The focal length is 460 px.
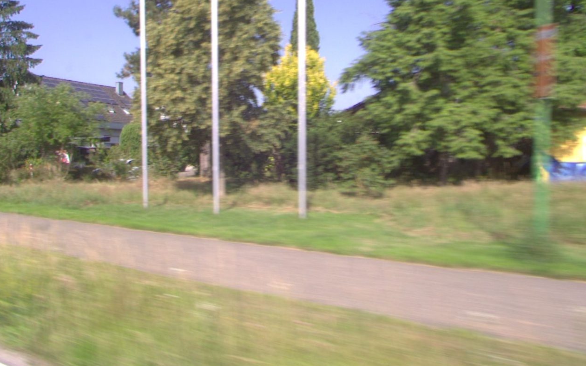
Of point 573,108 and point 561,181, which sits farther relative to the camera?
point 573,108

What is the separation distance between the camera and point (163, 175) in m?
19.6

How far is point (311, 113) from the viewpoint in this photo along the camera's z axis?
67.3 feet

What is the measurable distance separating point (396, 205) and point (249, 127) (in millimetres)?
5768

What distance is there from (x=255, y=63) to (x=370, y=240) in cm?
799

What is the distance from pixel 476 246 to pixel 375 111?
7845 millimetres

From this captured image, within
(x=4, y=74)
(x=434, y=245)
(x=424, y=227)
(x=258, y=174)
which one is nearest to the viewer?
(x=434, y=245)

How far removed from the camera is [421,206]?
409 inches

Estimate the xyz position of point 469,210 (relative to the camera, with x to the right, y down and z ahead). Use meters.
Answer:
(3.49, 0.51, 9.27)

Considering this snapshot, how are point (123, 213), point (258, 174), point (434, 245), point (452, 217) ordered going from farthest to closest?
1. point (258, 174)
2. point (123, 213)
3. point (452, 217)
4. point (434, 245)

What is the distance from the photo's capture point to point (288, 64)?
21699mm

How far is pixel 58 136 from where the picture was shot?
19.9 meters

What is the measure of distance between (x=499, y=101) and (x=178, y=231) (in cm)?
1047

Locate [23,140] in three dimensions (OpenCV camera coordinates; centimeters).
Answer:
(-1253, -191, 2055)

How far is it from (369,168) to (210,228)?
6.69 meters

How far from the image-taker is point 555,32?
570cm

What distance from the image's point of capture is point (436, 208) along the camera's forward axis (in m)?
10.1

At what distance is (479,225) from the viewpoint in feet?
28.1

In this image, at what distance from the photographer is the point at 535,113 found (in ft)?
46.5

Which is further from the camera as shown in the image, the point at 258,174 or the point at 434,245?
the point at 258,174

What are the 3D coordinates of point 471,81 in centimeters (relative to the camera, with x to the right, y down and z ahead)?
(561, -307, 1451)

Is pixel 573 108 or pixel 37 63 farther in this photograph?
pixel 37 63

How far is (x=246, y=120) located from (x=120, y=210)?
18.4 ft
